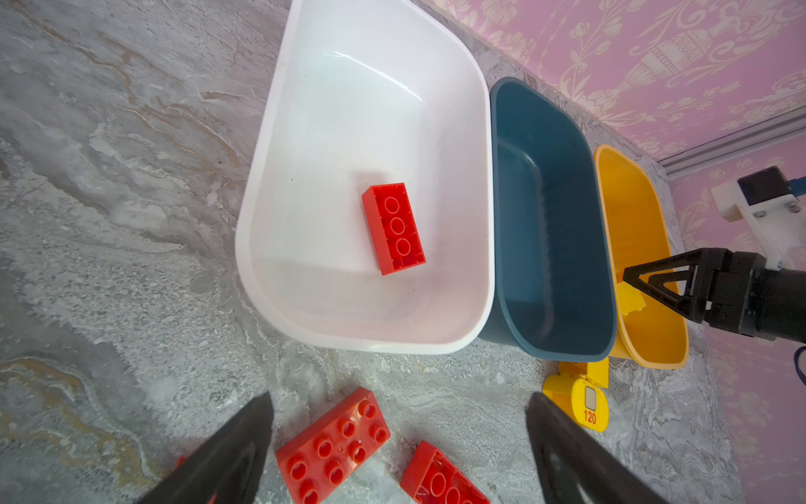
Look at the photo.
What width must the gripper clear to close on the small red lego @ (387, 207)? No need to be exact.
4 centimetres

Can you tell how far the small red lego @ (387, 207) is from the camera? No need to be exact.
23 centimetres

